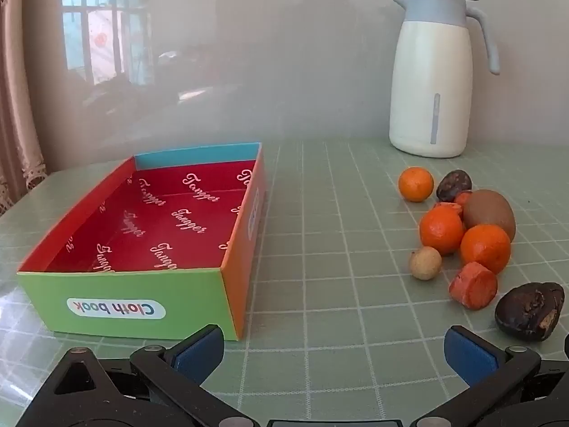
Sorting detections by x ascending, would the grey lid come after or before an object sitting exactly at the image centre? after
To slide the grey lid to the nearest side edge of the photo, which way should it move, right or left? right
